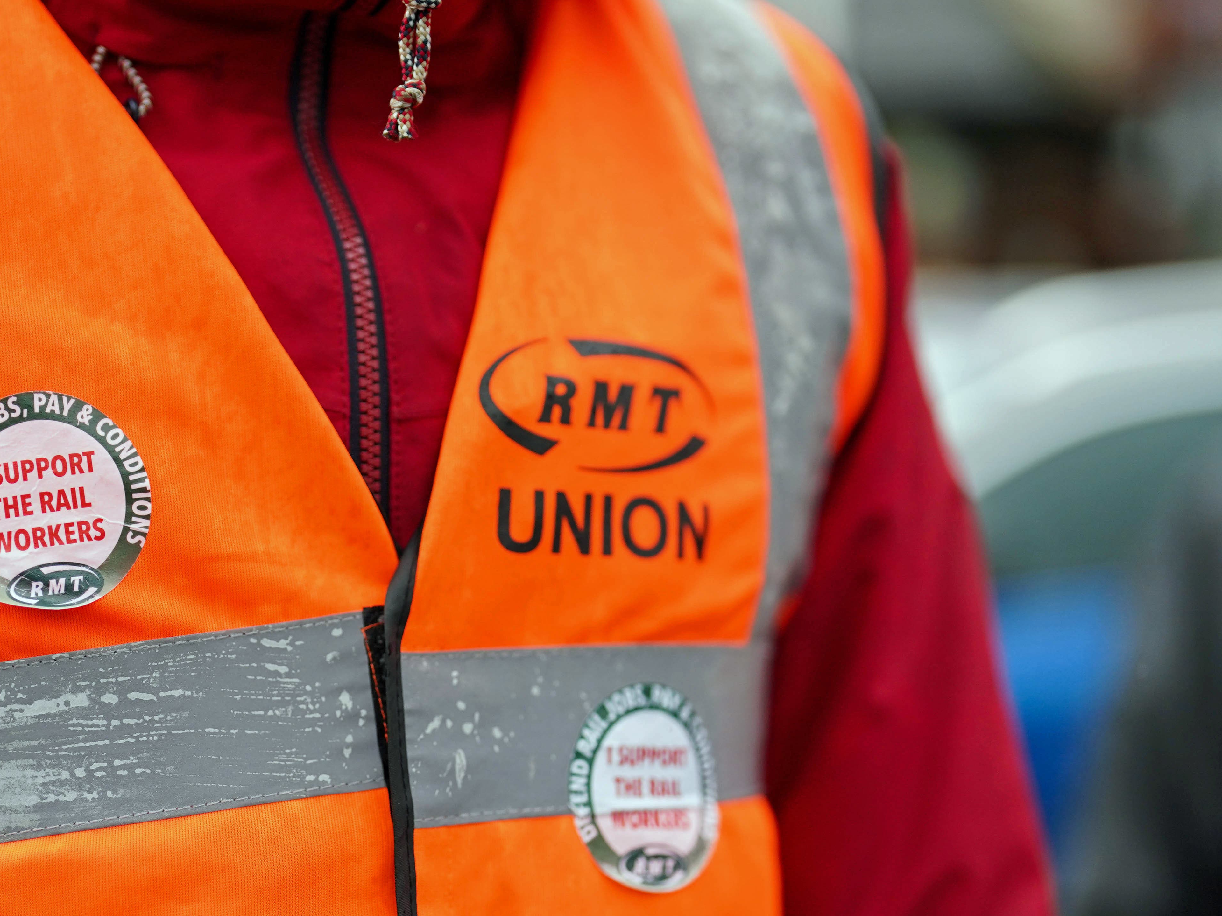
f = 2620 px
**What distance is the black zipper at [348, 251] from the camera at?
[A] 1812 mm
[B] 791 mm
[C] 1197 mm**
[B] 791 mm

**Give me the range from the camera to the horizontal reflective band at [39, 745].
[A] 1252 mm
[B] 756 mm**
[B] 756 mm

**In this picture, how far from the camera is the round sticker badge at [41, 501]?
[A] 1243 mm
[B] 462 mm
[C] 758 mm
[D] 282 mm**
[C] 758 mm

